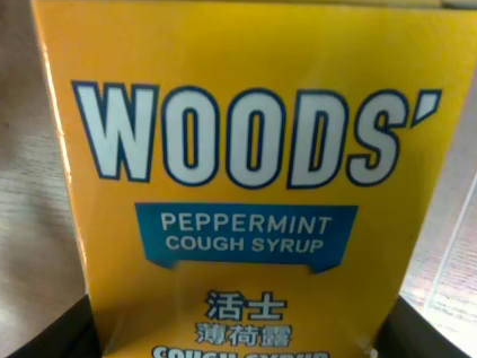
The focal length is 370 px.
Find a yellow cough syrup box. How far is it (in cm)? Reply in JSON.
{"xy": [258, 167], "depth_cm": 5.2}
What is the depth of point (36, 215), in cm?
26.4
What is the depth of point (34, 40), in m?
0.232
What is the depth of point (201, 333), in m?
0.066
